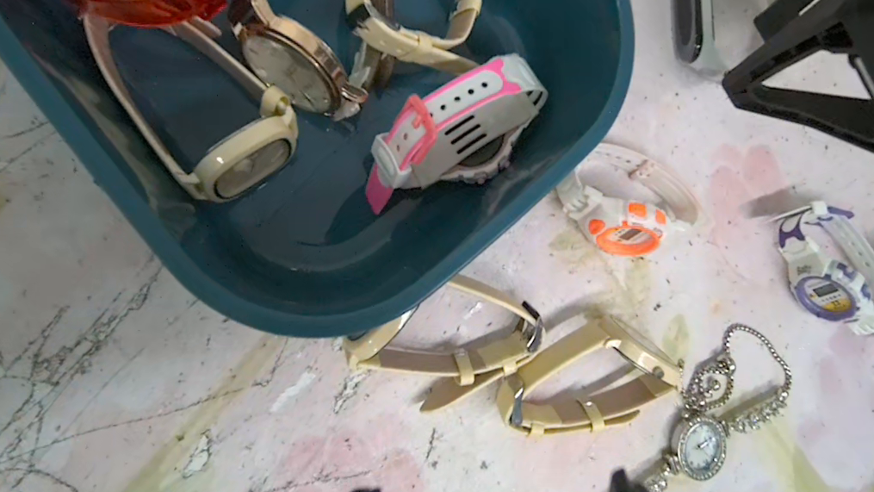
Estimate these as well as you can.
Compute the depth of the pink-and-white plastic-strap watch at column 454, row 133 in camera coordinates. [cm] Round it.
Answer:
Roughly 20 centimeters.
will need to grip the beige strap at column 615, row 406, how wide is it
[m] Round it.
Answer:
0.04 meters or so.
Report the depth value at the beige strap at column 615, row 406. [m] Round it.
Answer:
Depth: 0.24 meters.
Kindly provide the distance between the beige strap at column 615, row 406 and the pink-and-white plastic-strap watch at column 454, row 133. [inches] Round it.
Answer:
I get 5 inches.
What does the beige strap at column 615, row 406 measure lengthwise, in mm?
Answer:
Around 59 millimeters long.
